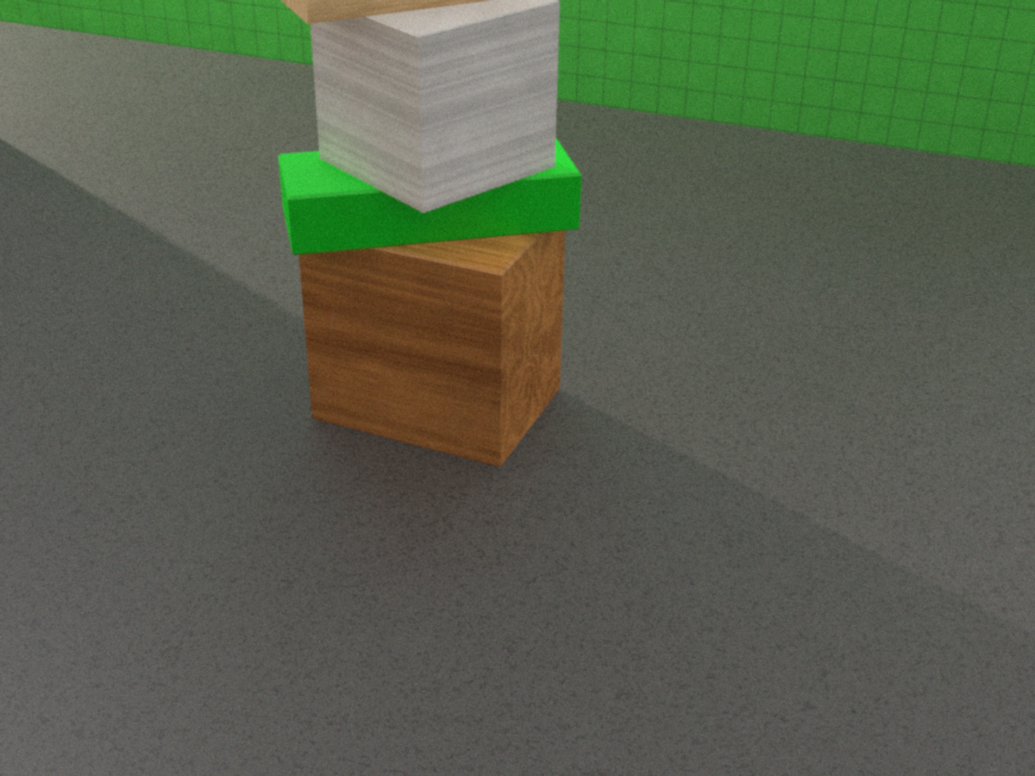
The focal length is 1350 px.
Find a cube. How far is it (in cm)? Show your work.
Position in the image: (439, 97)
Opposite edges: (316, 116), (556, 99)
Apparent size = sqrt((556 - 316)**2 + (116 - 99)**2) = 241 px
Physical size ~ 8.7 cm
Depth = focal length * physical size / apparent size = 1350 * 8.7 / 241 = 48.7 cm
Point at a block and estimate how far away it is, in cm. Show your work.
Position in the image: (436, 340)
Opposite edges: (308, 367), (561, 346)
Apparent size = sqrt((561 - 308)**2 + (367 - 346)**2) = 254 px
Physical size ~ 10.2 cm
Depth = focal length * physical size / apparent size = 1350 * 10.2 / 254 = 54.2 cm
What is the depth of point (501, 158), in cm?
47.7
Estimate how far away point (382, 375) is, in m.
0.522
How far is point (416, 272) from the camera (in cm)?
49.1
